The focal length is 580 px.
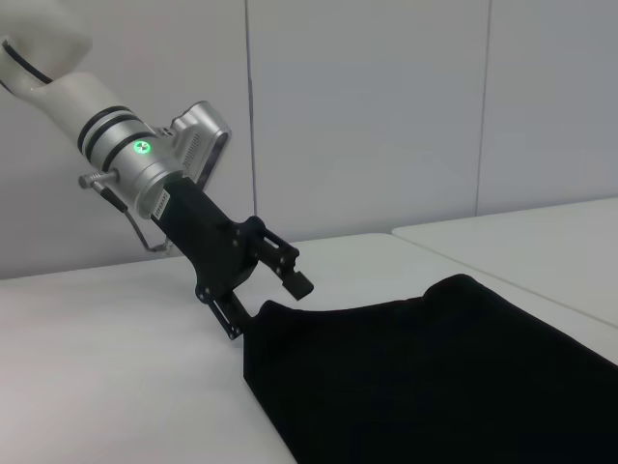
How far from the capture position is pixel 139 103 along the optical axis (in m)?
0.74

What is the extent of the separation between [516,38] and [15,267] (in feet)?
2.65

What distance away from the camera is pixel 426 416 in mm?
392

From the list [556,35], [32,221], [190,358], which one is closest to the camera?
[190,358]

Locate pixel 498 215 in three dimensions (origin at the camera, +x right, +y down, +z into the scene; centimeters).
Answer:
(31.4, -3.1, 100.3)

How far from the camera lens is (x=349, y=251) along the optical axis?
2.623ft

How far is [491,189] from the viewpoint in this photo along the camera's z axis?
101.2 centimetres

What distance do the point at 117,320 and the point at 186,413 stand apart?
0.20 meters

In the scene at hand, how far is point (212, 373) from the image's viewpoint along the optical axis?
1.539ft

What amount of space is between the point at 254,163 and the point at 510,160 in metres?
0.46

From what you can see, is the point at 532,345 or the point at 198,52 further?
the point at 198,52

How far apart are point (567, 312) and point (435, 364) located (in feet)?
0.62

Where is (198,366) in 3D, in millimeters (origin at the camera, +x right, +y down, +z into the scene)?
(-95, 109, 480)

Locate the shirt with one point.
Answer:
[406,378]

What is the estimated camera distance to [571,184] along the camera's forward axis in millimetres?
1079

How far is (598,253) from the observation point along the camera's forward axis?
30.23 inches

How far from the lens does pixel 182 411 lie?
0.42 m

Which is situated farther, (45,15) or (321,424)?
(45,15)
